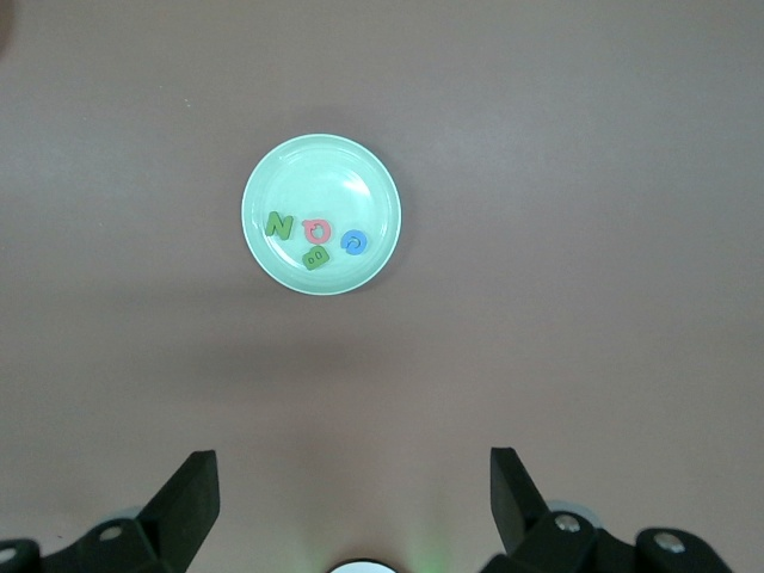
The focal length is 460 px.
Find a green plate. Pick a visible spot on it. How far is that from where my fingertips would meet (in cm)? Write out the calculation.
Where the fingertips would meet: at (354, 456), depth ≈ 16.4 cm
Green plate: at (322, 203), depth ≈ 59.2 cm
Ahead = object depth − fingertip depth = 59.2 − 16.4 = 42.8 cm
Right of the fingertips ≈ -6.8 cm
Down from the fingertips ≈ -16.9 cm
Total distance = √(ahead² + right² + down²) = √(42.8² + (-6.8)² + (-16.9)²) = 46.5 cm
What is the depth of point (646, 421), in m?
0.636
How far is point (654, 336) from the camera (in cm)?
61.5
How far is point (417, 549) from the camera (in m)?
0.679
